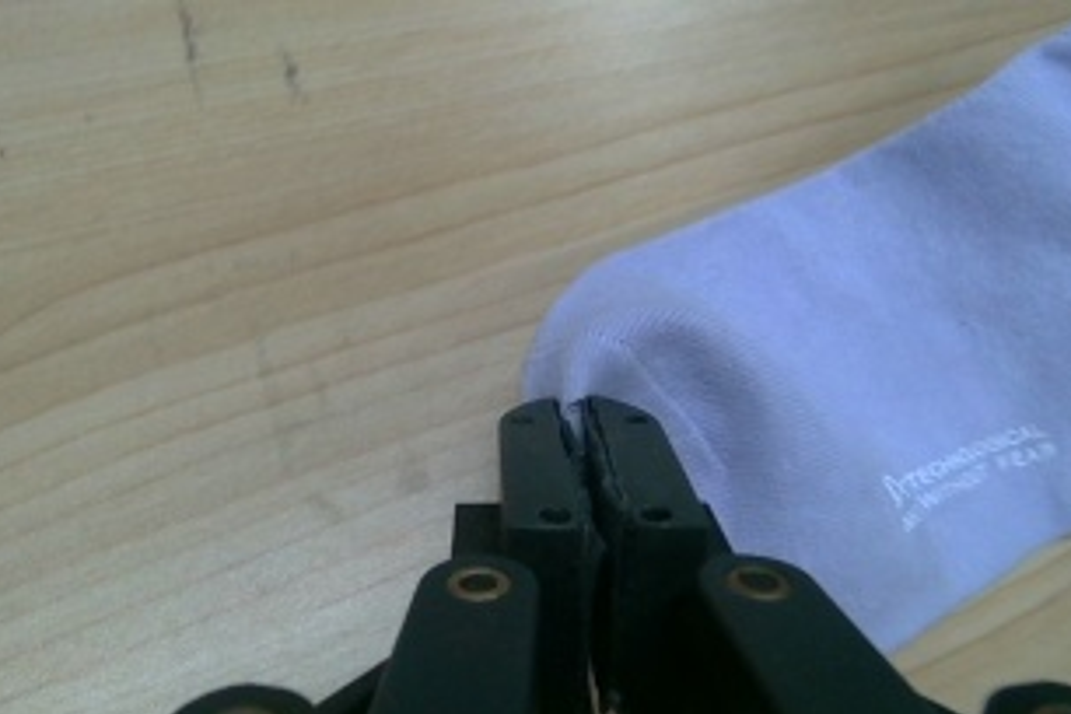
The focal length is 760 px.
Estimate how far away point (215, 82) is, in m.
0.17
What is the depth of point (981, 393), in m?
0.14
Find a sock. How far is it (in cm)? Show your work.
Location: (918, 344)
Edges: (857, 159), (1051, 536)
Span in the image = √((1051 − 857)² + (536 − 159)²) = 424 px
Physical span ≈ 8.2 cm
Distance = focal length × physical span ÷ span in the image = 760 × 8.2 ÷ 424 = 14.7 cm
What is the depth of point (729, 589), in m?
0.07
